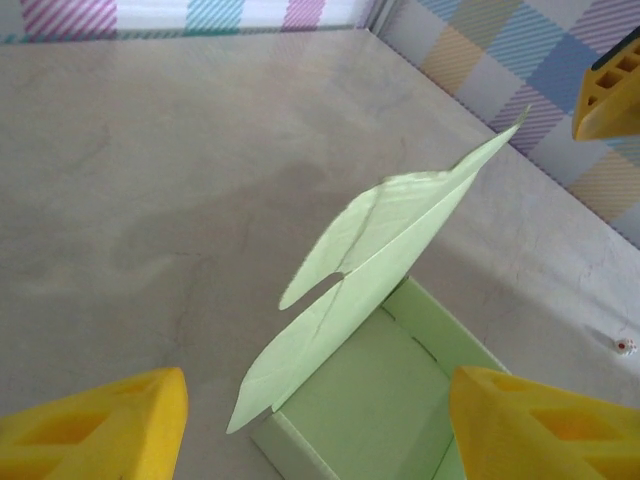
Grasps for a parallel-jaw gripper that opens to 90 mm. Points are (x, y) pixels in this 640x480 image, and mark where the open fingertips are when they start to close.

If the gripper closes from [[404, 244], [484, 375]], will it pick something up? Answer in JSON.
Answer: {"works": false, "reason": "finger_hits_object"}

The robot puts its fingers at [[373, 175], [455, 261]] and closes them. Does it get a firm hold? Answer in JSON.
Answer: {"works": true}

